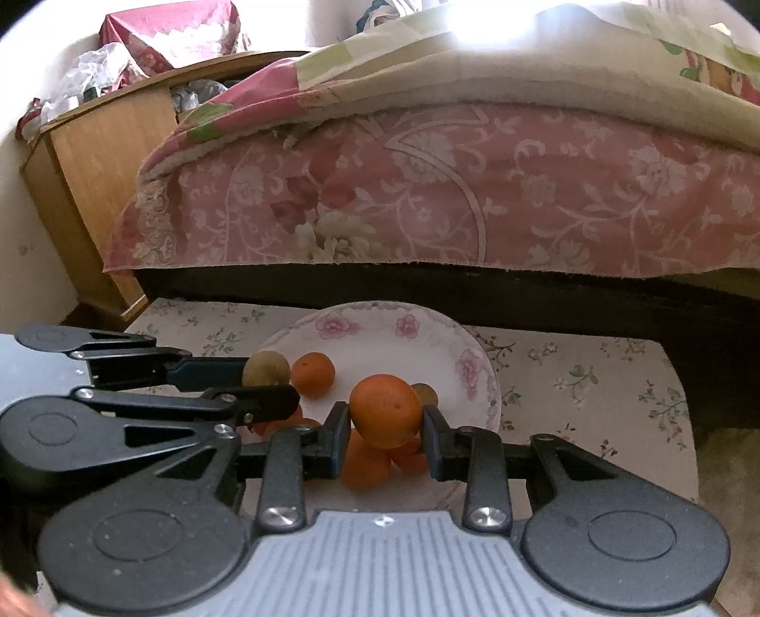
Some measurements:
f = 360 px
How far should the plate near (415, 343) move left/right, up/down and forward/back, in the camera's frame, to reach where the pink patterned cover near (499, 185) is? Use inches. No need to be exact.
2in to the right, 4in up, 2in back.
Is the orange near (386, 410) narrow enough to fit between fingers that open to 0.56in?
No.
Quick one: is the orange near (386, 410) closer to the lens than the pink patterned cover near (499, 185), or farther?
Closer.
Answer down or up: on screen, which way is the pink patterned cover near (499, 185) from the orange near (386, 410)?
Up.
